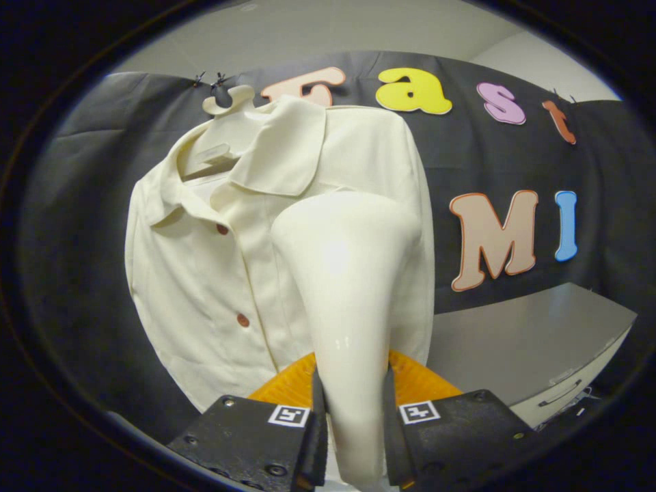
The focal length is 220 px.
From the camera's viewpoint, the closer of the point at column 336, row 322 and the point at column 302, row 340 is the point at column 336, row 322.
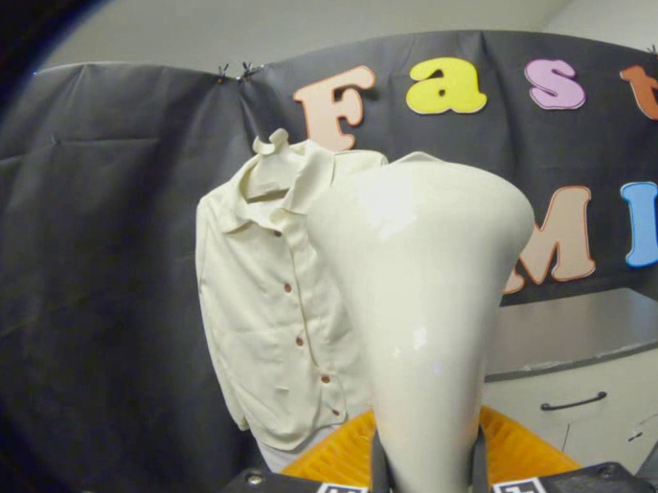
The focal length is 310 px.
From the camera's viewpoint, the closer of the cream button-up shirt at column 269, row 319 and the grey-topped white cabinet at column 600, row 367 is the grey-topped white cabinet.
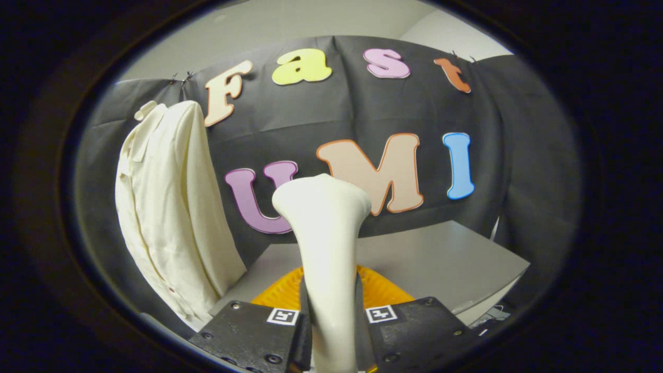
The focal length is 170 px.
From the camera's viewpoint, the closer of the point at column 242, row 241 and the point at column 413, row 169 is the point at column 413, row 169.
